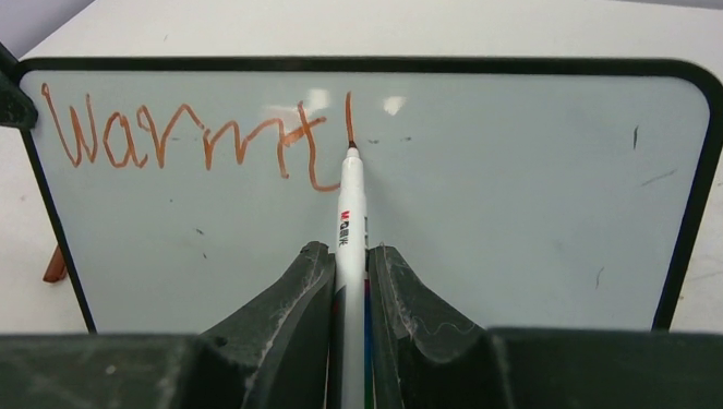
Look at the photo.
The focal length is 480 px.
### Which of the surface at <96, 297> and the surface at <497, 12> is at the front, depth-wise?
the surface at <96, 297>

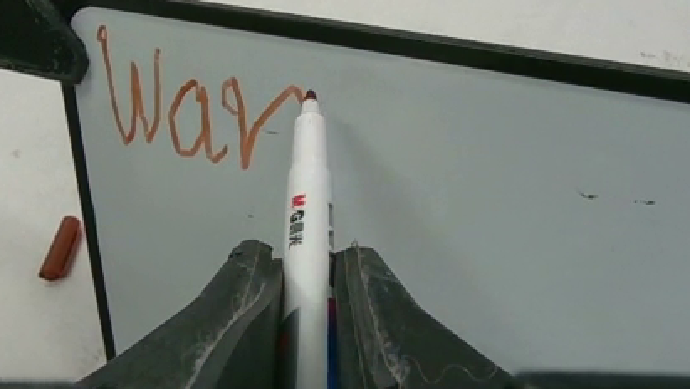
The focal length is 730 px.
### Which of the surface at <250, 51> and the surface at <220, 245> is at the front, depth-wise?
the surface at <250, 51>

